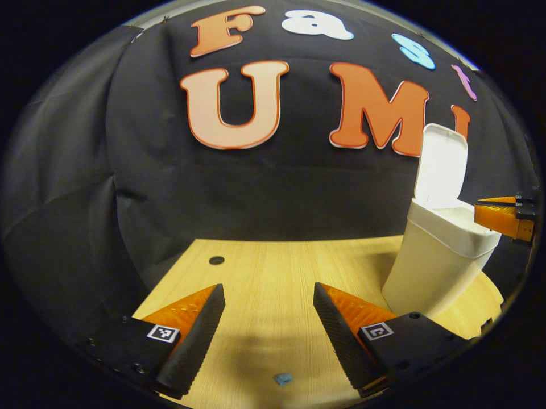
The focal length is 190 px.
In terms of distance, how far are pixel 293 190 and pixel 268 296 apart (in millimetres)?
320

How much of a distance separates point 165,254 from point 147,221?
0.461 feet

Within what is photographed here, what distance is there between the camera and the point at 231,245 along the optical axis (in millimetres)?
554

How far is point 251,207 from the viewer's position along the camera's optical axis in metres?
0.531

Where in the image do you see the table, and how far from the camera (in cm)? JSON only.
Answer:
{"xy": [268, 267], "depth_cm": 45.8}

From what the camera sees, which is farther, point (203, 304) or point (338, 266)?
point (338, 266)

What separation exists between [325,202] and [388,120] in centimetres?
34.8

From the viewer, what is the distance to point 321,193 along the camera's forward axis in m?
0.507

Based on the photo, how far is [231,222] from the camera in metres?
0.553

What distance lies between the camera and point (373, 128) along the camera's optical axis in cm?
41.2

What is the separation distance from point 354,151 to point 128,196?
660mm

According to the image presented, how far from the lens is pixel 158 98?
1.259ft

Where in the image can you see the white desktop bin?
(433, 272)

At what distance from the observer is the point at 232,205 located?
1.730 feet

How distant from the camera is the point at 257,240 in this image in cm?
58.3

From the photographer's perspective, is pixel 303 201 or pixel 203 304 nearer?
pixel 203 304

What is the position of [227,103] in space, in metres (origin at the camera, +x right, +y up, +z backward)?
(-0.118, 0.311, -0.409)

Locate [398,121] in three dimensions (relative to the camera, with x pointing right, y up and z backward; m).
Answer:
(0.375, 0.281, -0.390)

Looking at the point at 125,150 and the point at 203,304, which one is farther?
the point at 125,150
